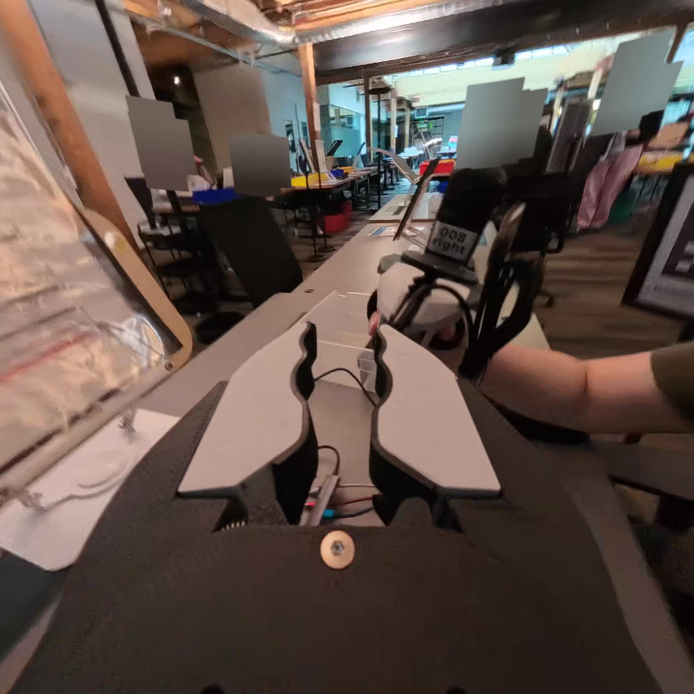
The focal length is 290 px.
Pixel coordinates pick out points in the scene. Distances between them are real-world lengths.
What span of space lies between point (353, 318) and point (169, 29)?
6.483 m

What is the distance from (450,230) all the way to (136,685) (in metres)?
0.304

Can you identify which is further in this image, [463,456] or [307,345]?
[307,345]

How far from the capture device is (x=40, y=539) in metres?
0.354

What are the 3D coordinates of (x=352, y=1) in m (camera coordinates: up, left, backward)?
(5.229, -0.085, -4.413)

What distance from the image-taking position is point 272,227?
127.4cm

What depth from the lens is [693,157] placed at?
542mm

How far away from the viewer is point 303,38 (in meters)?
4.817

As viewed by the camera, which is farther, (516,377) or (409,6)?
(409,6)

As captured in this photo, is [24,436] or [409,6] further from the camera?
[409,6]

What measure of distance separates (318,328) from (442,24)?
6.502 meters

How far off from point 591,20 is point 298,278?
20.589ft

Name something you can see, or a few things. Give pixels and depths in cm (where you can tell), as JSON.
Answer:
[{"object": "slim grey hub", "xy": [324, 495], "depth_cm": 36.7}, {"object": "grey table", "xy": [338, 420], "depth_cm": 48.5}, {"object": "framed board", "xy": [112, 319], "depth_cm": 37.3}, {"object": "clear plastic box", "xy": [338, 315]}, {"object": "white sheet", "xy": [75, 488], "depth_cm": 40.4}, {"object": "thin black cable", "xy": [341, 369]}]

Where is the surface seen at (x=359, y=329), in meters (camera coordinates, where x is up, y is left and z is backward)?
(0.043, -0.031, -0.706)

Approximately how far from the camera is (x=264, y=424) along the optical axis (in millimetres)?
78

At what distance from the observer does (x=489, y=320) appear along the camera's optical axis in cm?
17.4

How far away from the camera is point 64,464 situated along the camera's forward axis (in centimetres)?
44.2

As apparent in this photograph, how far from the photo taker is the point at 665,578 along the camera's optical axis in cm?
35.0
